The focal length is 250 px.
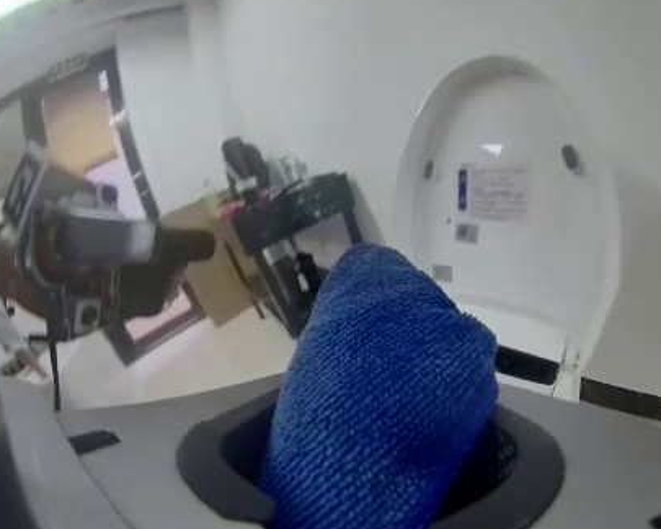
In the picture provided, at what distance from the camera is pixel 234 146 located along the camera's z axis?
139.8 centimetres

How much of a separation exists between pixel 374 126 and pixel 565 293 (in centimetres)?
70.0

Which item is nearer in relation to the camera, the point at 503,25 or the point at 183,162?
the point at 503,25

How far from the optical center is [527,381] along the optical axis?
0.325m

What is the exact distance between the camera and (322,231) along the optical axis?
4.218ft

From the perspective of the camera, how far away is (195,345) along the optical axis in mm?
1821

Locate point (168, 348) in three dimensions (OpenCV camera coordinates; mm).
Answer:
(-1344, 704, 1887)

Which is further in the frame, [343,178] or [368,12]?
[343,178]

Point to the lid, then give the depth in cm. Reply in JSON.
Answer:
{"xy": [511, 200], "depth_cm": 33.3}

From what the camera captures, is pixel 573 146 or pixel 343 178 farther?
pixel 343 178

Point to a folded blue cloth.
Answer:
(376, 394)

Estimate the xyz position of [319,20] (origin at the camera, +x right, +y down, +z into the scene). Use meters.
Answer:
(-0.083, -0.920, 0.691)

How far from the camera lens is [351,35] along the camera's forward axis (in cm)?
61.7

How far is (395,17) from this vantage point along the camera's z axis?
0.471 m

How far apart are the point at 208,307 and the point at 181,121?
4.700ft

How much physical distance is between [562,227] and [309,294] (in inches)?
39.46

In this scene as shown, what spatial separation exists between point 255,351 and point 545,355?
5.025ft

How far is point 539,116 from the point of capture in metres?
0.249

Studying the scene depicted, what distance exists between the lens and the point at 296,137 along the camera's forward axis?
1085 mm
